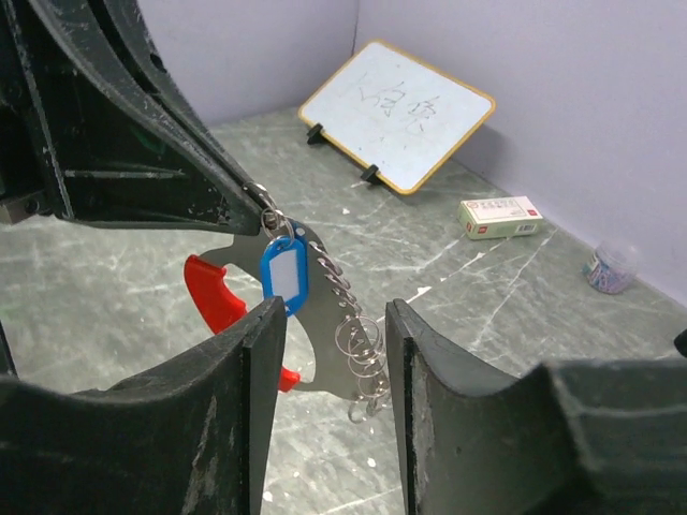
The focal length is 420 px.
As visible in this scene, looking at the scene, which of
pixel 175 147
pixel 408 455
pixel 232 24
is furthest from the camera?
pixel 232 24

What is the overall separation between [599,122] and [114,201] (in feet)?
2.10

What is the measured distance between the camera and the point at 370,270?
1.829 feet

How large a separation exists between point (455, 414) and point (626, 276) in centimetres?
61.0

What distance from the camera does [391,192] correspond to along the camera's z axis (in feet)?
2.26

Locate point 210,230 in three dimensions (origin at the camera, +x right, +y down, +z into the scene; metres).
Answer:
(-0.062, -0.011, 0.185)

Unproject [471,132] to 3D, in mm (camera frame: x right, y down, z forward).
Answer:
(186, -189, 652)

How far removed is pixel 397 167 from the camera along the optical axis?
66.8 cm

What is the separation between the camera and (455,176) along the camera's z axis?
0.75 m

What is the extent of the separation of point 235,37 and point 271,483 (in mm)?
694

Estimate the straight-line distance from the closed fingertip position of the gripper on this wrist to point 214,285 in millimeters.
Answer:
88

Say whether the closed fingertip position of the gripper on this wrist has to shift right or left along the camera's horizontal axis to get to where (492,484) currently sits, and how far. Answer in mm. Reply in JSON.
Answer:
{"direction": "right", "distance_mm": 22}

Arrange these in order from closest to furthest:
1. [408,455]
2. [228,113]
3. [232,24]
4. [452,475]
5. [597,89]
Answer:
[452,475] → [408,455] → [597,89] → [232,24] → [228,113]

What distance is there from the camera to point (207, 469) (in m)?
0.08

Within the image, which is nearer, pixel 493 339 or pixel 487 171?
pixel 493 339

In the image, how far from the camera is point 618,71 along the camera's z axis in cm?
55.5

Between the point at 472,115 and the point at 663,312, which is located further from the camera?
the point at 472,115

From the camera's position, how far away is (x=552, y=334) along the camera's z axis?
0.52m

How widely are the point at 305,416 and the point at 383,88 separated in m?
0.57

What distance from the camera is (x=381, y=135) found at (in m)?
0.70

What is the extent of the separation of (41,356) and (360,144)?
1.717 feet

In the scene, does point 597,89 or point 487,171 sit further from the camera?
point 487,171

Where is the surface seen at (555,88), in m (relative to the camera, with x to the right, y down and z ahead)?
(0.306, -0.249, 0.627)

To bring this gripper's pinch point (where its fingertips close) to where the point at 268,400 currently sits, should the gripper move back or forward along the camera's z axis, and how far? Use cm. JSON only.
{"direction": "back", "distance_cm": 1.8}

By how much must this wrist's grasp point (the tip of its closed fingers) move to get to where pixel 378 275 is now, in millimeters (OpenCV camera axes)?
(38, 10, 403)

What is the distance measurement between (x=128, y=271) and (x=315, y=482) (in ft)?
1.08

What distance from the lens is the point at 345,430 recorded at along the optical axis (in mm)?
401
